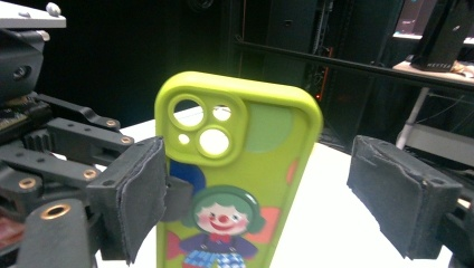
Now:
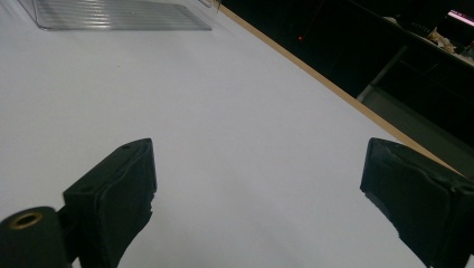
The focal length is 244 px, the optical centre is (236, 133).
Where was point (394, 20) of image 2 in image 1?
[407, 65]
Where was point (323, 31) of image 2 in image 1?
[339, 85]
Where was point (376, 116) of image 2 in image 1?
hidden
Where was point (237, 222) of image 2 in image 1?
out of view
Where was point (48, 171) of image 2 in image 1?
out of view
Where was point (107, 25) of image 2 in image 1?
hidden
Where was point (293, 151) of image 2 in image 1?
out of view
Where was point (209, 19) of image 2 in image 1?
hidden
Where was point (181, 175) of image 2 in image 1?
out of view
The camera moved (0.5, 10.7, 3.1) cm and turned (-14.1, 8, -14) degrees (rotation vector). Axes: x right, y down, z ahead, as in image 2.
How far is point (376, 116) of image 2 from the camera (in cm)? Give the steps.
Same point in image 1: hidden, so can't triangulate
Depth ≈ 47.1 cm
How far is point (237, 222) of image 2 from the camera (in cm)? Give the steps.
Same point in image 1: out of view, so can't triangulate
Depth ≈ 17.7 cm
